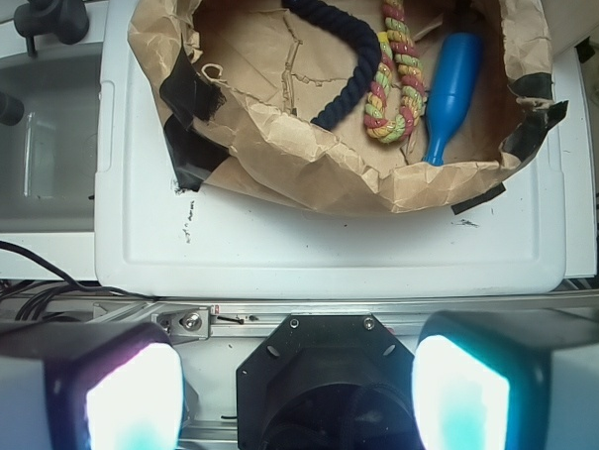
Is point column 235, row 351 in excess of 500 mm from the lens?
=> nope
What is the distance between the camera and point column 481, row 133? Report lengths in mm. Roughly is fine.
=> 278 mm
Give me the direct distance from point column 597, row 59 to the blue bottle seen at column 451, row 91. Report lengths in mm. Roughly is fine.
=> 186 mm
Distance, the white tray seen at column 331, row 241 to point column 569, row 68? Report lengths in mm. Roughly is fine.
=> 281 mm
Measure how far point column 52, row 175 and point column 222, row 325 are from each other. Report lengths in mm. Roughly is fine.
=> 209 mm
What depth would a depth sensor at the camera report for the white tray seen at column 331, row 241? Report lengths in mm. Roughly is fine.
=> 276 mm
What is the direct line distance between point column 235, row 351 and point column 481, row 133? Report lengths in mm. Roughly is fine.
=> 279 mm
